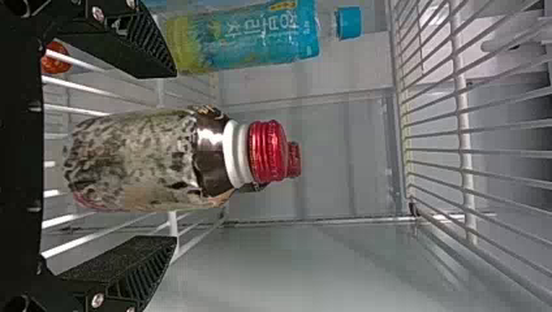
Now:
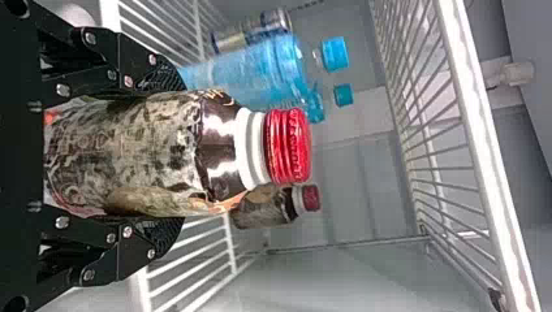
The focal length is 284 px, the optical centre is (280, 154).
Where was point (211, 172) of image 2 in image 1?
moved
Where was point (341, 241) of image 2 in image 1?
[314, 216]
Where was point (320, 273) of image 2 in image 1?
[293, 258]
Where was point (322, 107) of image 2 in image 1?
[317, 35]
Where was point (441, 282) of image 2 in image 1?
[464, 284]
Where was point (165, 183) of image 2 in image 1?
moved
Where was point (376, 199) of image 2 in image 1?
[360, 170]
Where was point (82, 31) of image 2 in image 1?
moved
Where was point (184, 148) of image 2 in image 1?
moved
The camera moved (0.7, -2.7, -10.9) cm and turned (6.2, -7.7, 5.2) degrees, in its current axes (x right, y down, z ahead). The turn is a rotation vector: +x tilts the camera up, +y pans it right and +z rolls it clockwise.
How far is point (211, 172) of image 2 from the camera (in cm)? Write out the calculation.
Same point in image 1: it moved, so can't triangulate
Estimated depth ≈ 12.8 cm
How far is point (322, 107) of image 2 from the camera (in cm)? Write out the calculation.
Same point in image 1: (317, 35)
Lens distortion: small
With the camera's turn undone = (317, 35) rotated by (-6.2, 7.7, -5.2) degrees = (345, 63)
Shift in y = 63 - 107 = -44 px
Pixels from centre = 63 - 154 = -91 px
Depth = (focal length · move down - pixels from centre · move ahead) / shift = (284 · (-2.7) - (-91) · (-10.9)) / (-44) = (-766.8 - 991.9) / (-44) = -1758.7 / (-44) = 40.0 cm
